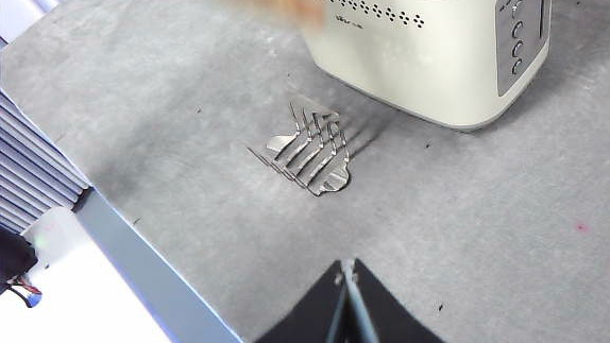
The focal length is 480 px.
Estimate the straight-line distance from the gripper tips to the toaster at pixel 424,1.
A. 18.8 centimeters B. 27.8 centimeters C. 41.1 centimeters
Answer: B.
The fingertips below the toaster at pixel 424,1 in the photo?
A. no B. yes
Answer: B.
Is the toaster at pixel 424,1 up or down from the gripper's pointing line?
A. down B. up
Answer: B.
